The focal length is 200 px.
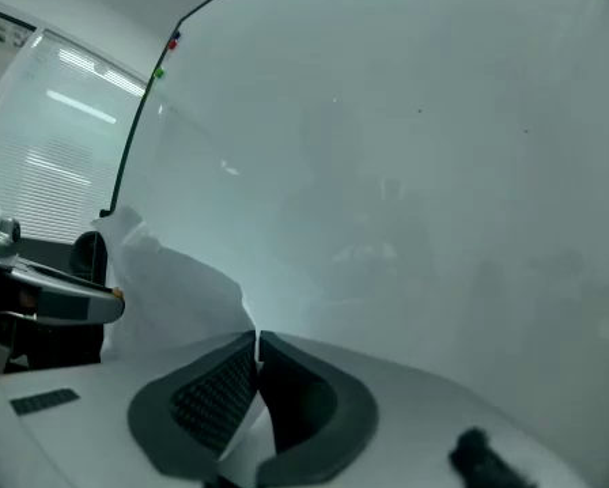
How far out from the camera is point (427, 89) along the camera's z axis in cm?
12.2

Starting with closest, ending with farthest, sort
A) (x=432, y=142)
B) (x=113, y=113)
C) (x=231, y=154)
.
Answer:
(x=432, y=142) < (x=231, y=154) < (x=113, y=113)

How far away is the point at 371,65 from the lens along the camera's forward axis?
137mm

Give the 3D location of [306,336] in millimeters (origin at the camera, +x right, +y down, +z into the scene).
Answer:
(3, 63, 136)

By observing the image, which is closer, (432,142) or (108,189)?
(432,142)

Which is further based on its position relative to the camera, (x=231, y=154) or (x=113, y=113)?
(x=113, y=113)

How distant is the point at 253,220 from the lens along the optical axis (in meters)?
0.158

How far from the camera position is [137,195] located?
0.768 ft

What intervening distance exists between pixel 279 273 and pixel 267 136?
117 mm

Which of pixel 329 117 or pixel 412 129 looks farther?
pixel 329 117

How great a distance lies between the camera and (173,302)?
0.458 ft

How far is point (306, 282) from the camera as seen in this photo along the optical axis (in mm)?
140

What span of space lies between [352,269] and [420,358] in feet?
0.225

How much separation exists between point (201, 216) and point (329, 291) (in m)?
0.133

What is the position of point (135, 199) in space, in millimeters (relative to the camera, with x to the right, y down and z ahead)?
(-250, -66, 236)

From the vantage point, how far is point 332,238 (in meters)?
0.137

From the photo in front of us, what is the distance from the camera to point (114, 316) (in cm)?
12.9

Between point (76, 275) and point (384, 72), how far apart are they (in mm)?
836

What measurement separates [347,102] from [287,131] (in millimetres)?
53

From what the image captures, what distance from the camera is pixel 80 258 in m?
0.406

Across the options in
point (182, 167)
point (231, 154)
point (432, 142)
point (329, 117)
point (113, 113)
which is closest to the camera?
point (432, 142)

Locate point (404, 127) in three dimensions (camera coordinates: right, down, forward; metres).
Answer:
(0.071, -0.078, 0.127)
